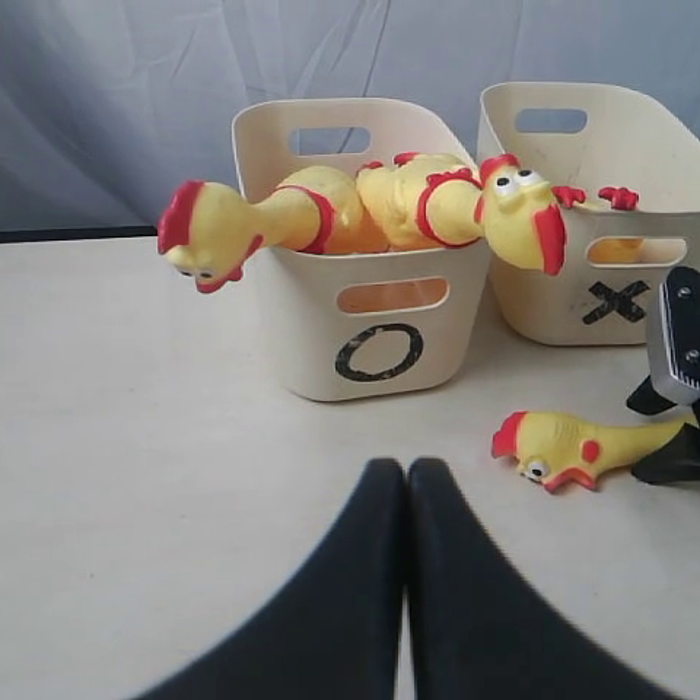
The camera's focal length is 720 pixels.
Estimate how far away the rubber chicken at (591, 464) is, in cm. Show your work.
Physical size ≈ 4.5 cm
Edges: (590, 489), (593, 423)
Size in the image = √((593 - 590)² + (489 - 423)²) = 66 px
Depth = focal length · physical size / size in the image = 720 · 4.5 / 66 = 49.1 cm
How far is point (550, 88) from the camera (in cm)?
71.4
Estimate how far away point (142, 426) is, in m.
0.515
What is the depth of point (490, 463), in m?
0.514
